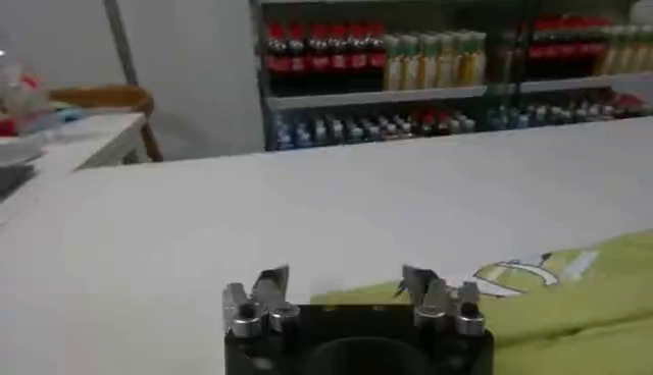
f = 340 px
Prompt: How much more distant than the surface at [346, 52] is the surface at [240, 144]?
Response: It's 2.1 feet deeper.

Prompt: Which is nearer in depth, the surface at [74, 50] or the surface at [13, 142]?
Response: The surface at [13, 142], by the look of it.

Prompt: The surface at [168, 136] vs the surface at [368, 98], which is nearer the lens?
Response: The surface at [368, 98] is the nearer one.

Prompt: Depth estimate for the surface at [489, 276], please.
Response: It's roughly 1.0 feet from the lens.

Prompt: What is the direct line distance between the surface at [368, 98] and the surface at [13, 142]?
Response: Roughly 3.4 feet.

